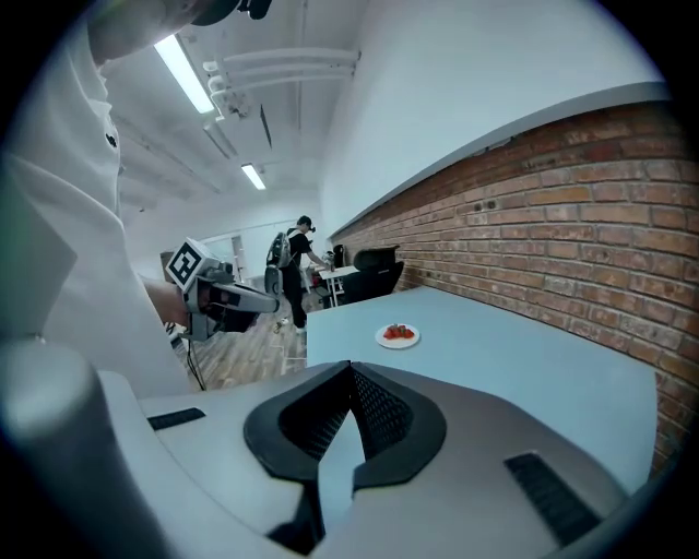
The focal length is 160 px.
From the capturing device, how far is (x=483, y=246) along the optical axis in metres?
0.607

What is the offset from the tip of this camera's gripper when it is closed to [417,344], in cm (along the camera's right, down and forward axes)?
(21.9, 15.9, 38.8)

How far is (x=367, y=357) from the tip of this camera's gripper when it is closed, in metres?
0.419

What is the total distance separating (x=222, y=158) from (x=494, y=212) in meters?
4.139

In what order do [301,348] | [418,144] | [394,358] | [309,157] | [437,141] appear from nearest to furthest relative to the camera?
[394,358], [437,141], [418,144], [301,348], [309,157]

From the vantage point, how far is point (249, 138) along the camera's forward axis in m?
1.705

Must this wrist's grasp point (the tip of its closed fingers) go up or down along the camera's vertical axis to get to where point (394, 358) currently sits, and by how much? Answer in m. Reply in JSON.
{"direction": "down", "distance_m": 0.182}

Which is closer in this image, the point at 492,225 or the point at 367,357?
the point at 367,357

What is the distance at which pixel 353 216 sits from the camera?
5.965 feet

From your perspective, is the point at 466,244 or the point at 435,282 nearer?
the point at 466,244

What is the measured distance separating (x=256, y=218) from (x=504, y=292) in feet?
16.136

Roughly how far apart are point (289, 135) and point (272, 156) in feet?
2.292

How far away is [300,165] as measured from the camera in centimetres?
309.6

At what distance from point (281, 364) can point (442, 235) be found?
1.845 meters

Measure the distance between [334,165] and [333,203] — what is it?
648 millimetres

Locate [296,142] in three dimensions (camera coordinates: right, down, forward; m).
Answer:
(-0.953, -2.350, 2.301)

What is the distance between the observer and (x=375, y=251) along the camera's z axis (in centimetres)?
97.5

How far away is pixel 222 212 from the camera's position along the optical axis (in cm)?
364.0

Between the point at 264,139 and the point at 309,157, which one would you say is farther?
the point at 309,157

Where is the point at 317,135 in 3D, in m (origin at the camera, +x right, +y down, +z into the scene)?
(-0.574, -2.371, 2.217)

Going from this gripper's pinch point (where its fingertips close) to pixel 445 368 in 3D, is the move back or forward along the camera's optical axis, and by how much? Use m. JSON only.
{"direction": "forward", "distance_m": 0.262}

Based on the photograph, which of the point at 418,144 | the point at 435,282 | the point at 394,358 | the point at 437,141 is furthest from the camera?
the point at 435,282

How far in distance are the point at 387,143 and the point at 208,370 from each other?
2773 millimetres

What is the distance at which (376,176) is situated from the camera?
1138 millimetres

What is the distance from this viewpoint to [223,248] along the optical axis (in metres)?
3.825

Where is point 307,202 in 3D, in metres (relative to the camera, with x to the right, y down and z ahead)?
(-1.198, -2.060, 4.161)

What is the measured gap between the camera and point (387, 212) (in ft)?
4.450
